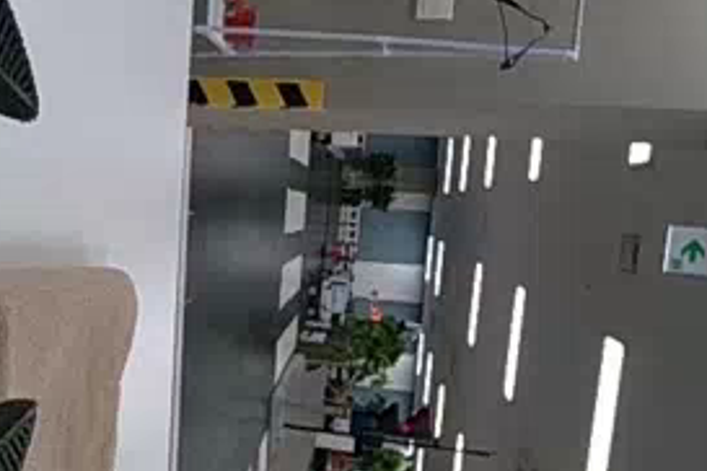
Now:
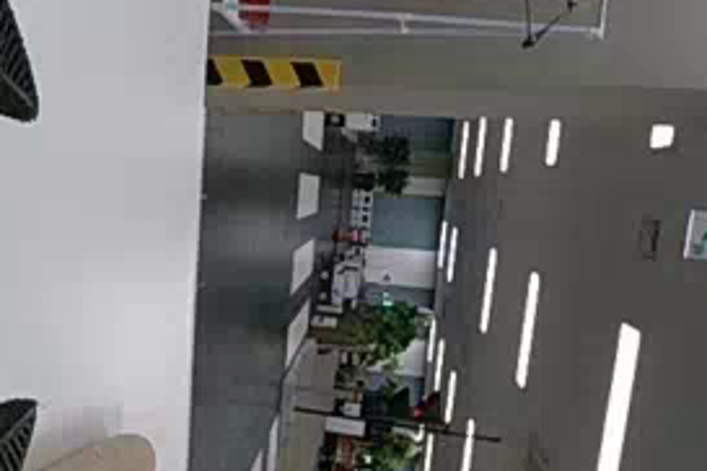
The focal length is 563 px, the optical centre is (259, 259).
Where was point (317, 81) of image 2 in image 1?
[301, 101]
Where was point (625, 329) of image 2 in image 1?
[609, 342]
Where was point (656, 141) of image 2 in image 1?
[634, 158]
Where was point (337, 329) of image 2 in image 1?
[326, 345]
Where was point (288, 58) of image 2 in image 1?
[272, 79]
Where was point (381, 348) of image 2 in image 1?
[370, 363]
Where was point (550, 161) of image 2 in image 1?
[532, 177]
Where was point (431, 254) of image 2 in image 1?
[418, 269]
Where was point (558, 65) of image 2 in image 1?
[535, 86]
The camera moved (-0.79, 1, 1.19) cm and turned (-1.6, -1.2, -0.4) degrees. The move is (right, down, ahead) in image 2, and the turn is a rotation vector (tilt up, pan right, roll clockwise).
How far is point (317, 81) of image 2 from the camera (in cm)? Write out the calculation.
Match in image 1: (301, 101)
Lens distortion: small
Without the rotation = (301, 101) rotated by (1.6, 1.2, 0.4) degrees = (314, 84)
Disparity in x = 314 - 317 = -3 px, too small to triangulate
Depth by eye: about 202.8 cm
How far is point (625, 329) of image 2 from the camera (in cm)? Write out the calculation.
Match in image 1: (609, 342)
Lens distortion: small
Without the rotation = (609, 342) rotated by (1.6, 1.2, 0.4) degrees = (624, 329)
Disparity in x = 624 - 625 = -1 px, too small to triangulate
Depth by eye: about 372.4 cm
